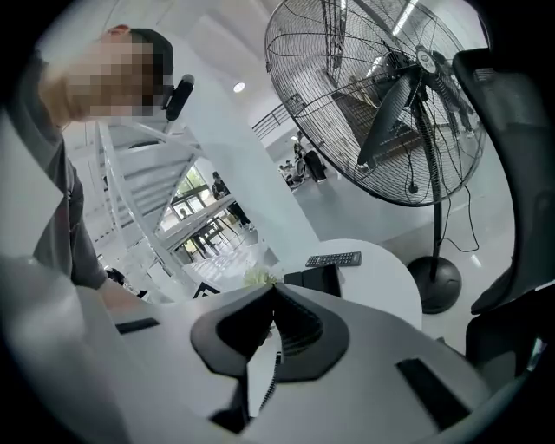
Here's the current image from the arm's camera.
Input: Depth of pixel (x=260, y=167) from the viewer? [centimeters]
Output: 64.4 centimeters.
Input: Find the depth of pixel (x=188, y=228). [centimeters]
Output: 51.6 centimeters.
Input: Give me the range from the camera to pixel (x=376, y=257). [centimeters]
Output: 27.4 centimeters.
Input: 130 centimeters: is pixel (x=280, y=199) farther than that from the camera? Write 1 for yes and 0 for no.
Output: 0
